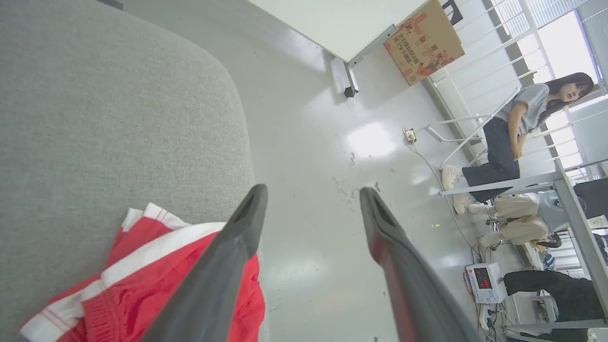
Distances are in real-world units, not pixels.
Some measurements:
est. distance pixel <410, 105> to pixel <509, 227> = 157.3 cm
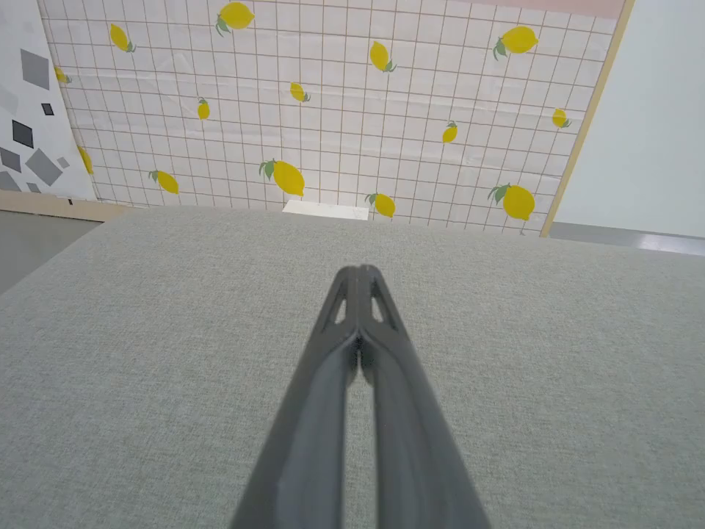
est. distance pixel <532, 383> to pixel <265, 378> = 17.4 cm
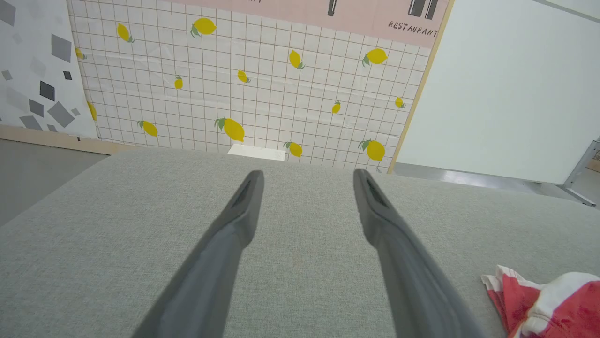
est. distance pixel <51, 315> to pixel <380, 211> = 26.2 cm
